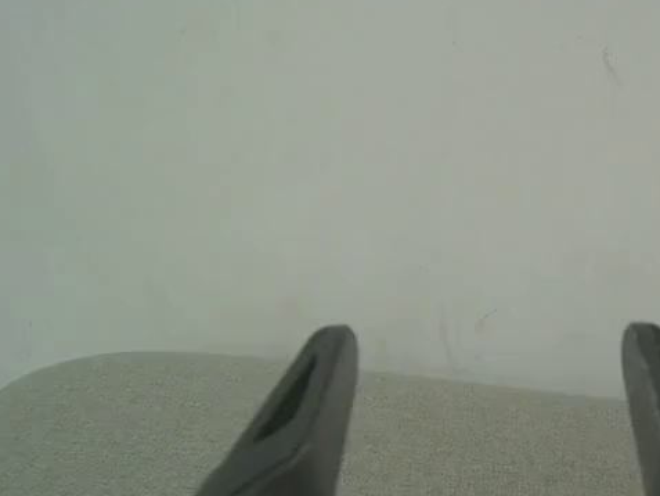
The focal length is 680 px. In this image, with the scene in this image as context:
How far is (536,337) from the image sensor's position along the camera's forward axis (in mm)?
597

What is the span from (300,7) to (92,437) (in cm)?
33.9

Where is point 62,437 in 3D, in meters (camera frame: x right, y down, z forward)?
(-0.152, 0.111, 0.452)

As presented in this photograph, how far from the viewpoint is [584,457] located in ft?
1.235

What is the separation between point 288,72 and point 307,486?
1.729 feet

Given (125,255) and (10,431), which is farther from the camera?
(125,255)

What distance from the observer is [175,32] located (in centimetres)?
60.1

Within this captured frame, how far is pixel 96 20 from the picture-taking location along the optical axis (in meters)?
0.618

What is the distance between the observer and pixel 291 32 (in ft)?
1.868

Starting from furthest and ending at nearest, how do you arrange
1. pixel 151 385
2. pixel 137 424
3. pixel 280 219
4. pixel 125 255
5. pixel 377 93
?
pixel 125 255
pixel 280 219
pixel 377 93
pixel 151 385
pixel 137 424

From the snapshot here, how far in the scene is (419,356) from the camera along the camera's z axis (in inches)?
25.28

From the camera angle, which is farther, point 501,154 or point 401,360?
point 401,360

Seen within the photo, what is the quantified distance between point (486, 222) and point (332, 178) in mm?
136

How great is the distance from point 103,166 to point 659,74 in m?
0.481

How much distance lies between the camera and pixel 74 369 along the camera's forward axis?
1.849 ft

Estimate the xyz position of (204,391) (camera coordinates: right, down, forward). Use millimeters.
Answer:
(-82, 98, 502)

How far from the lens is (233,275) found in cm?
67.2

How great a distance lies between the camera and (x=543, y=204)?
551 mm

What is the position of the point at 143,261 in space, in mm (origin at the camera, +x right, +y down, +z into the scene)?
(-166, 13, 696)

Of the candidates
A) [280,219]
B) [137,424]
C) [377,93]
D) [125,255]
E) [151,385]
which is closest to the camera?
[137,424]

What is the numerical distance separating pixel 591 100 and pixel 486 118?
85mm

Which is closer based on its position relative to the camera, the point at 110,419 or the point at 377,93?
the point at 110,419

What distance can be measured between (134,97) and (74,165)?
9.2 centimetres
